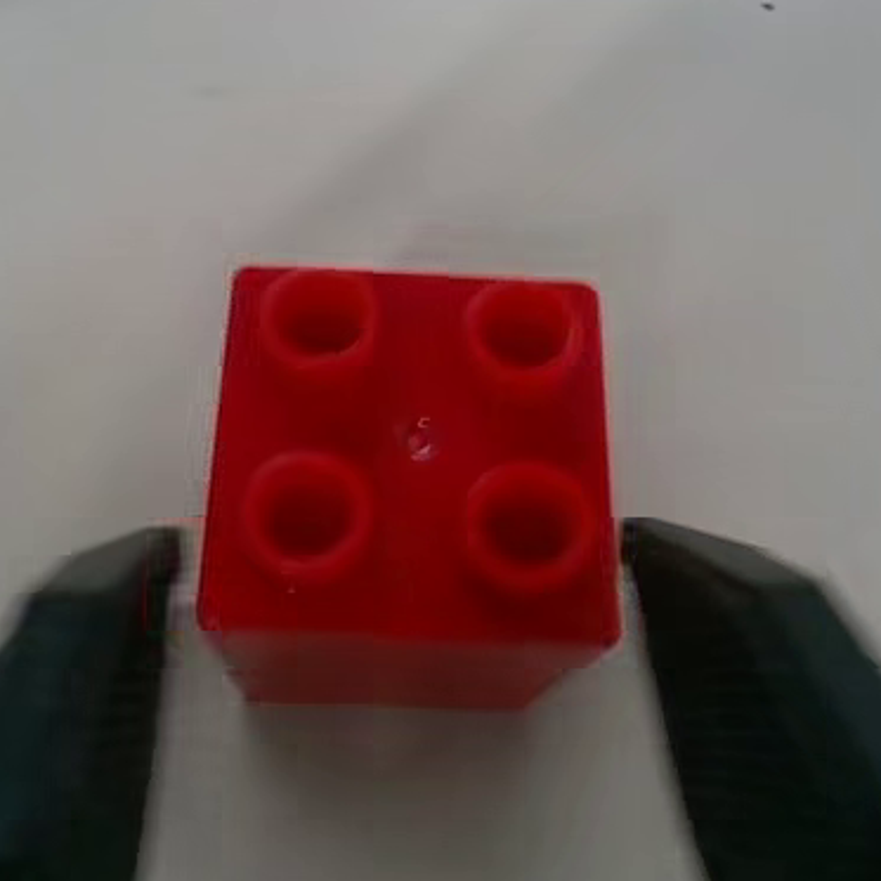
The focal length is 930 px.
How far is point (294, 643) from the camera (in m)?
0.08
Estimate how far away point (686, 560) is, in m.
0.09
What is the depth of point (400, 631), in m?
0.08
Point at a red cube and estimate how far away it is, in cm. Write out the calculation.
Pixel: (407, 483)
Opposite edges: (207, 481), (611, 497)
Size in pixels = √((611 - 207)² + (497 - 481)²) = 404 px
Real size ≈ 3.6 cm
Depth = focal length · real size / size in pixels = 930 · 3.6 / 404 = 8.3 cm
